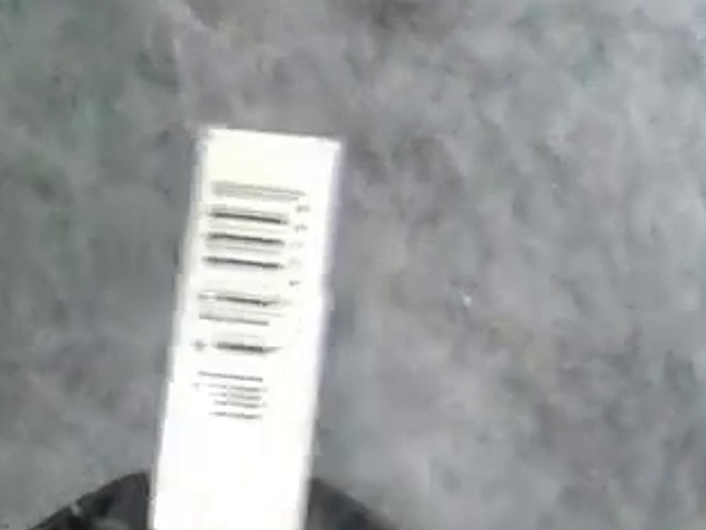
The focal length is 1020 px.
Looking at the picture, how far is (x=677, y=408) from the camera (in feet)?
0.479

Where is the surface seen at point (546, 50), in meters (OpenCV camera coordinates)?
(0.026, -0.029, 0.148)

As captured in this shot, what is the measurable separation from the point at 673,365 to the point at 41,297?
86mm

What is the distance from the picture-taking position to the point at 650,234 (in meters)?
0.149

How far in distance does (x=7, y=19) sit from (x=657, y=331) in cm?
9.6

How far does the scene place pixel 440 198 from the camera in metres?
0.141

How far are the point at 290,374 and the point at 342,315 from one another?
2.2cm

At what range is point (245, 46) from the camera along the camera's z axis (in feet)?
0.447

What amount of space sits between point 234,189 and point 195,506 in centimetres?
3.6

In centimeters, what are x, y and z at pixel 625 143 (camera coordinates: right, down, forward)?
(3.8, -1.7, 14.9)

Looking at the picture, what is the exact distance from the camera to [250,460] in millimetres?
112

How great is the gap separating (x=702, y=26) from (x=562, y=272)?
4.2cm

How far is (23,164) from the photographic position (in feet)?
0.412

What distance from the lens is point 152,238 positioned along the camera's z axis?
0.423 ft

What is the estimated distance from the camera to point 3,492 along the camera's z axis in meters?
0.119

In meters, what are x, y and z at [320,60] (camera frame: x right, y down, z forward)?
(-0.005, -0.027, 0.139)

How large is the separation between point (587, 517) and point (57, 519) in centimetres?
7.2

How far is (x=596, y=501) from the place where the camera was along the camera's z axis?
0.461ft
